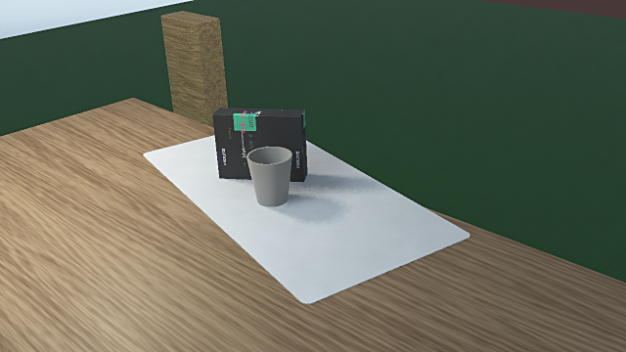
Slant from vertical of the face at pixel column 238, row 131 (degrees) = 0
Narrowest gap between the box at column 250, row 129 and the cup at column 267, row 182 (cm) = 3
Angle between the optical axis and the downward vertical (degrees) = 64
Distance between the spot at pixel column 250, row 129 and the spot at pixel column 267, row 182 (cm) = 13
